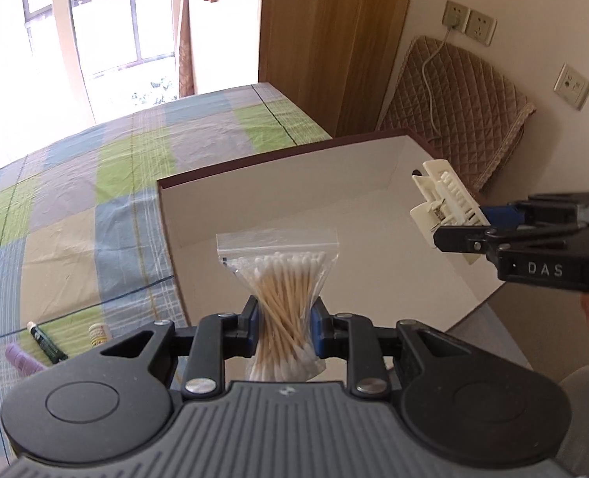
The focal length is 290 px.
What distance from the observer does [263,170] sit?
1.059 ft

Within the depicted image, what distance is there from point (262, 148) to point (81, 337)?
1.371 feet

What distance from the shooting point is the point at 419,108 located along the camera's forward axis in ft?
2.50

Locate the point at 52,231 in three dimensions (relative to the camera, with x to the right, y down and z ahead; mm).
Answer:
(-383, -8, 346)

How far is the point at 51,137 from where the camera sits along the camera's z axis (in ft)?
4.12

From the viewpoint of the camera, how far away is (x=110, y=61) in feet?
6.88

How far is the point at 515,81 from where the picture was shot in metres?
0.50

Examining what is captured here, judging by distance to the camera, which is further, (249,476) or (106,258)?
(106,258)

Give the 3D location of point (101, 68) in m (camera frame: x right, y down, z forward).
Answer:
(-1.939, -1.711, 2.079)

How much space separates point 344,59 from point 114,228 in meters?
0.76

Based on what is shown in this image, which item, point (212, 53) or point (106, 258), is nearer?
point (106, 258)

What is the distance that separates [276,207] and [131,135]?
373mm

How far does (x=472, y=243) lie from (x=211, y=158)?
42.7 cm

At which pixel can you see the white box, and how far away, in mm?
(371, 233), 405 mm

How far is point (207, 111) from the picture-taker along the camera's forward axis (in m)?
0.57

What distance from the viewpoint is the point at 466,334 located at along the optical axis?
316 millimetres

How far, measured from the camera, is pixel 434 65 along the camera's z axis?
0.66 m

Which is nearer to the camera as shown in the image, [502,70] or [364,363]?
[364,363]
